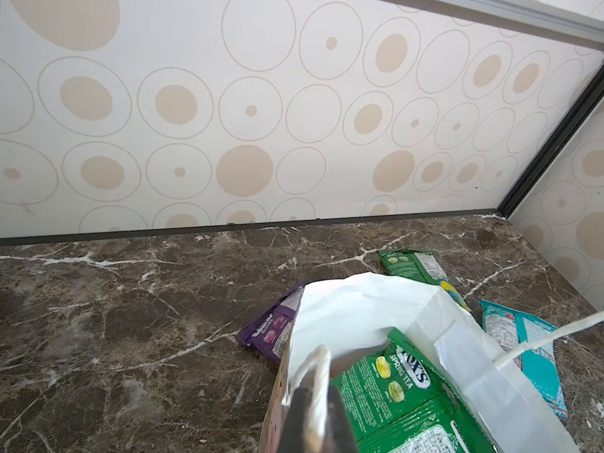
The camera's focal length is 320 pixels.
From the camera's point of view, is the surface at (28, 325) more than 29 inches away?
Nope.
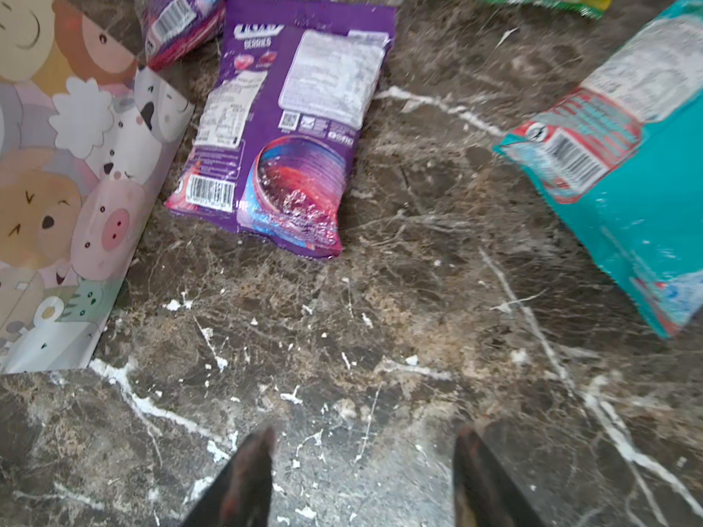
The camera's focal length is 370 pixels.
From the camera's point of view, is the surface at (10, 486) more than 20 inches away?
Nope.
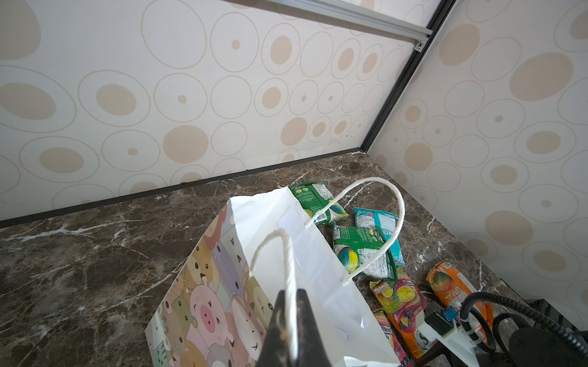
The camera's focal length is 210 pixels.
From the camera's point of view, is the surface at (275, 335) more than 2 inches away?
Yep.
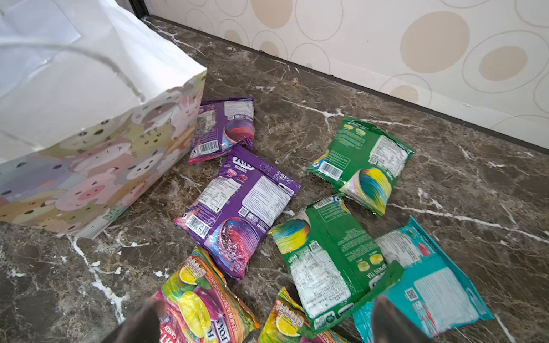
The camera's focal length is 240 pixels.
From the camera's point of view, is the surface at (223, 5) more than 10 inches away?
Yep.
